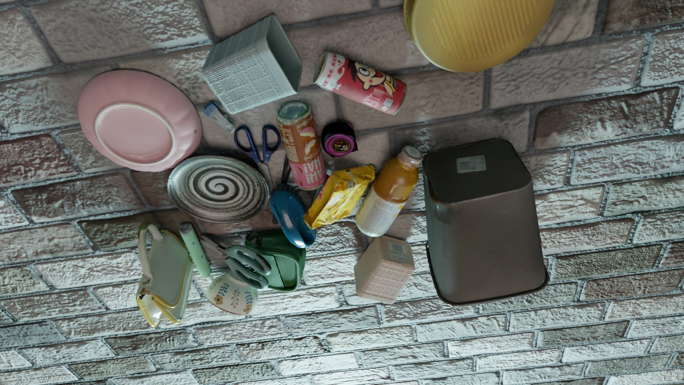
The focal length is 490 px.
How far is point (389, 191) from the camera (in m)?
0.839
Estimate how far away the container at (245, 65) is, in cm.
69.0
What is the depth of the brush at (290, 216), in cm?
89.2
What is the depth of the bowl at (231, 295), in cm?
103.8
